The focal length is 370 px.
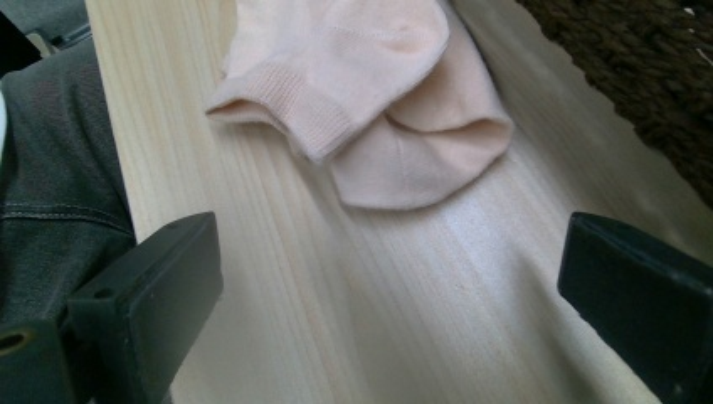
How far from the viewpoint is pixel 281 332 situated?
12.2cm

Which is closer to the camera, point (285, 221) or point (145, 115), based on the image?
point (285, 221)

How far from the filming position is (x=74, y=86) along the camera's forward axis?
0.28 metres

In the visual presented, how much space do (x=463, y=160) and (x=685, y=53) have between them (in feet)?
0.21

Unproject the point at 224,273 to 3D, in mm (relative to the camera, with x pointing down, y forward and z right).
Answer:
(26, 132, -48)

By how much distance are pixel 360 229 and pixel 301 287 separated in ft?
0.09

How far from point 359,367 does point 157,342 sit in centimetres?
6.7

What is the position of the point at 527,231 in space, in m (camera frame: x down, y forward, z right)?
(0.010, 0.119, 0.056)

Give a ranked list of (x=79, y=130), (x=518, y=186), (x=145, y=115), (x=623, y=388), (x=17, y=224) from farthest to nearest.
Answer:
1. (x=79, y=130)
2. (x=17, y=224)
3. (x=145, y=115)
4. (x=518, y=186)
5. (x=623, y=388)

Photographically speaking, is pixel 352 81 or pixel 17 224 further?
pixel 17 224

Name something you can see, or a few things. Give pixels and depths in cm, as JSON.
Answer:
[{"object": "sock", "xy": [370, 101], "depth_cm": 11.5}]

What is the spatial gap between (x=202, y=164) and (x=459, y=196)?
0.338 ft

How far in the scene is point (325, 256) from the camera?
12.8 cm

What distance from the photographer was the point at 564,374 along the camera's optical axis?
0.338 feet

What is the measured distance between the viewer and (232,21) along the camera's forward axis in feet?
0.58

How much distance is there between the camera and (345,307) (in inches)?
4.75

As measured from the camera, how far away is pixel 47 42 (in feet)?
3.68

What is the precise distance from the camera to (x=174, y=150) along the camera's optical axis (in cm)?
15.5
